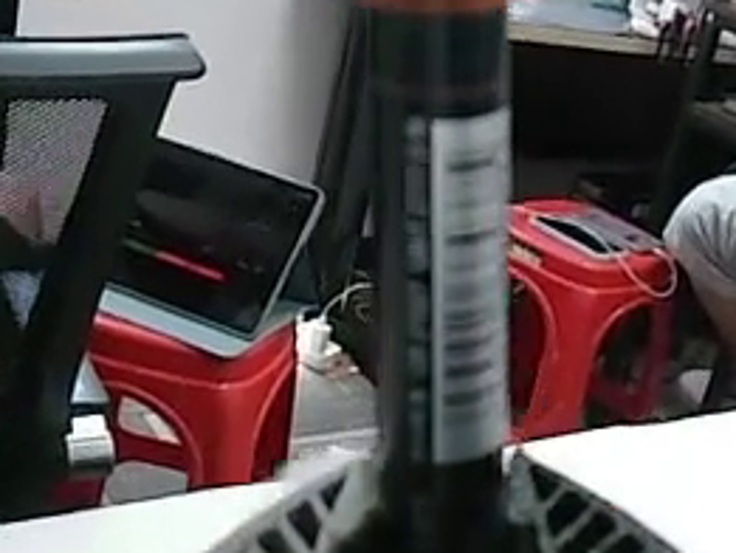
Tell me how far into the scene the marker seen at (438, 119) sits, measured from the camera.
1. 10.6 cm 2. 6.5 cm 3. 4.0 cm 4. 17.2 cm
1
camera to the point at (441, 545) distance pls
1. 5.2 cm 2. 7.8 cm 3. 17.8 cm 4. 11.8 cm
4
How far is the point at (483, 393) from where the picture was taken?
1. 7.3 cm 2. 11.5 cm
2
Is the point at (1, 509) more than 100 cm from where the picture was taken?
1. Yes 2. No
2
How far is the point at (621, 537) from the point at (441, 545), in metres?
0.017 m
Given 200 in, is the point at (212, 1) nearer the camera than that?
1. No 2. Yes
2
